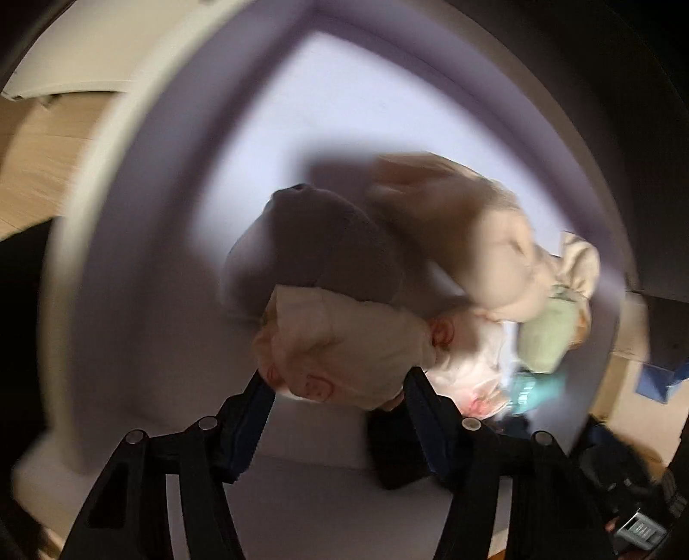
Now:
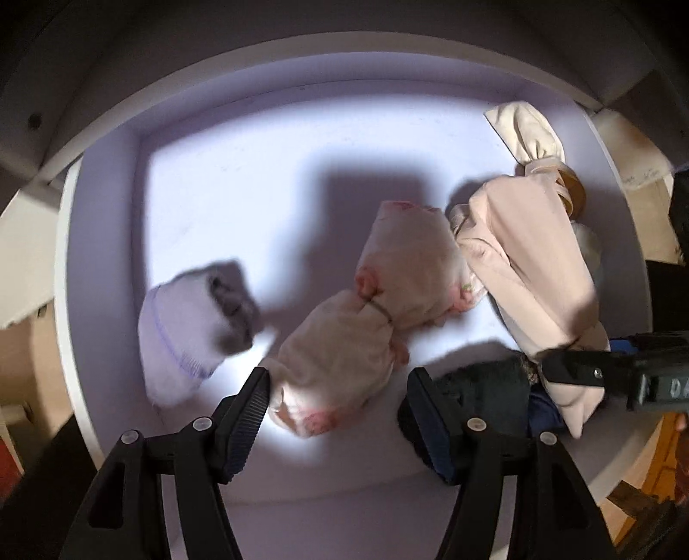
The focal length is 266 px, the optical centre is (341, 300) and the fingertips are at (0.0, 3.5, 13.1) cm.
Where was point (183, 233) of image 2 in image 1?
[305, 125]
